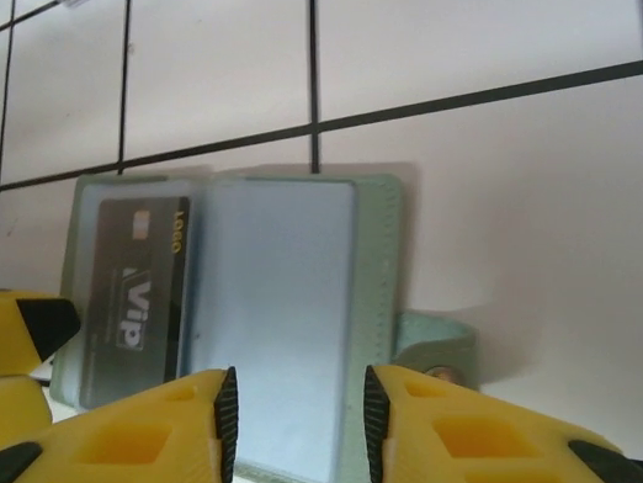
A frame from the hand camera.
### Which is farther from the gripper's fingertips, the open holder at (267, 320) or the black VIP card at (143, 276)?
The black VIP card

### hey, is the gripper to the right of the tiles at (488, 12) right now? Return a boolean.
False

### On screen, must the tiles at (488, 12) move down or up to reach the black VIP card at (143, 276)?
Down

